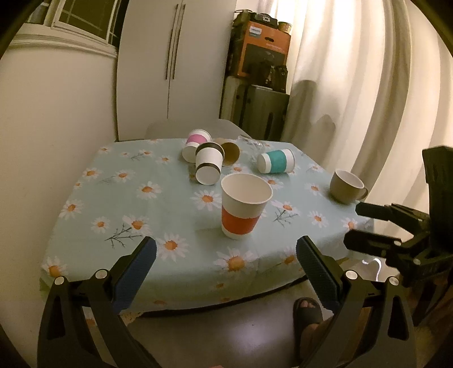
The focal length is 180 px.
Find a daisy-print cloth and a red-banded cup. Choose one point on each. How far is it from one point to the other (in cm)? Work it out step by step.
Daisy-print cloth: pixel (137, 189), depth ≈ 34.3 cm
Red-banded cup: pixel (246, 194), depth ≈ 24.6 cm
Offset in the image plane ≈ 22.0 cm
Depth offset = 34.3 - 24.6 = 9.7 cm
Straight-line distance = sqrt(offset in the image plane^2 + depth offset^2) = sqrt(22.0^2 + 9.7^2) = 24.0 cm
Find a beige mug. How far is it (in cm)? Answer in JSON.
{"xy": [348, 188], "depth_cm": 37.4}
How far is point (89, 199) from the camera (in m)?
0.290
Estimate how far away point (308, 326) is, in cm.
42.3
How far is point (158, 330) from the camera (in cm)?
40.9
